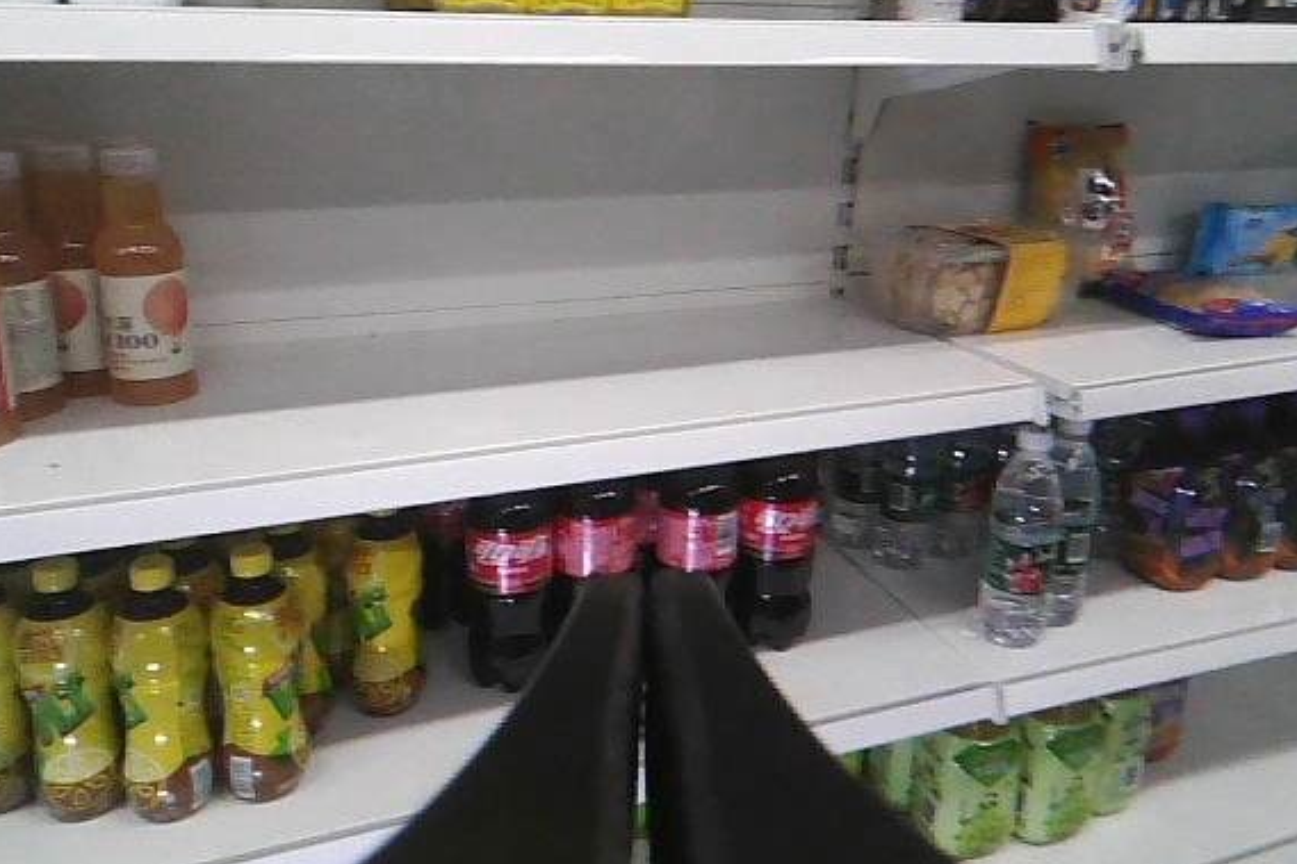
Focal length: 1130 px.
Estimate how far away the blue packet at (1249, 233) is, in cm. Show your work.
Physical span ≈ 7.8 cm
Opposite edges: (1249, 206), (1249, 272)
Span in pixels = 272 - 206 = 66 px
Depth = focal length · physical span / span in pixels = 1130 · 7.8 / 66 = 133.5 cm
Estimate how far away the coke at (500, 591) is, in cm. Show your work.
Physical span ≈ 6.4 cm
Opposite edges: (472, 593), (545, 590)
Span in pixels = √((545 - 472)² + (593 - 590)²) = 73 px
Depth = focal length · physical span / span in pixels = 1130 · 6.4 / 73 = 99.1 cm
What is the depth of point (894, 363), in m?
1.027
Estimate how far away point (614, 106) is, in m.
1.114
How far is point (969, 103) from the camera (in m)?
1.255
